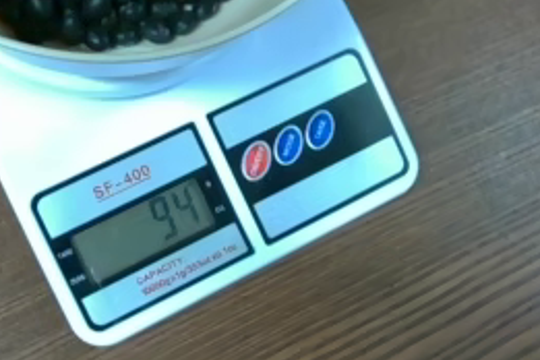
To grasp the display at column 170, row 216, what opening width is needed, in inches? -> 0.8
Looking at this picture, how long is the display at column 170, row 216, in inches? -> 2.0
